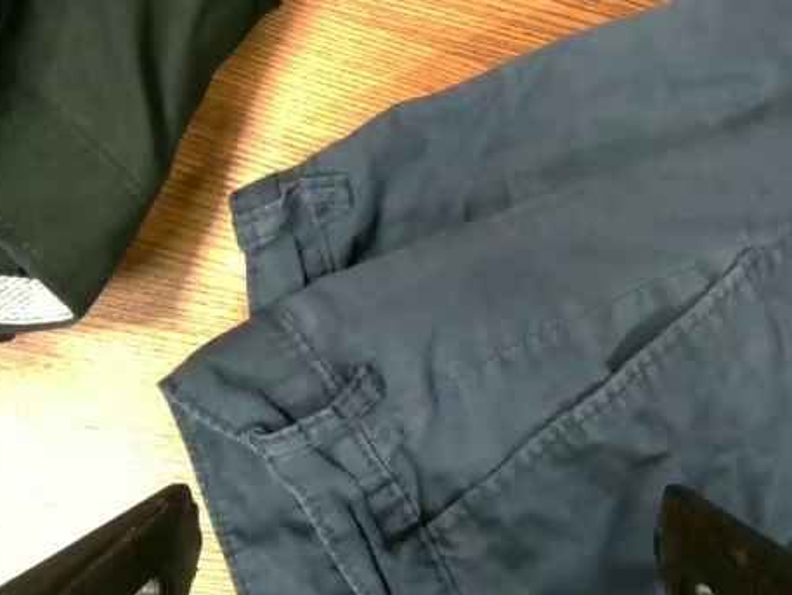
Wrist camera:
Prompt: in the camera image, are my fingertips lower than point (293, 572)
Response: No.

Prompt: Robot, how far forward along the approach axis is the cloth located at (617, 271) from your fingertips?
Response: Estimated 12.7 centimeters.

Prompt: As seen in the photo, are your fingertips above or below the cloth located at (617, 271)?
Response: The fingertips appear below the cloth located at (617, 271) in the photo.

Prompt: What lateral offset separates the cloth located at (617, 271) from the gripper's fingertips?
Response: 7.0 centimeters right or so.

